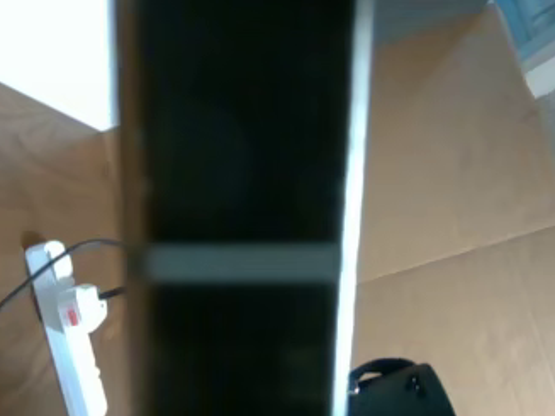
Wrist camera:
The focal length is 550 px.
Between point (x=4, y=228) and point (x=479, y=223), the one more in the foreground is point (x=4, y=228).
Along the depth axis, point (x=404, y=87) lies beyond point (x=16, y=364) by 496 millimetres.
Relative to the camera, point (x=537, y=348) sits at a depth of 987 millimetres.
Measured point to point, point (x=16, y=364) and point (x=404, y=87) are 785 millimetres apart.
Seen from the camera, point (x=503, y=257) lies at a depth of 995 millimetres.
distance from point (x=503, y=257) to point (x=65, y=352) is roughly 746 millimetres
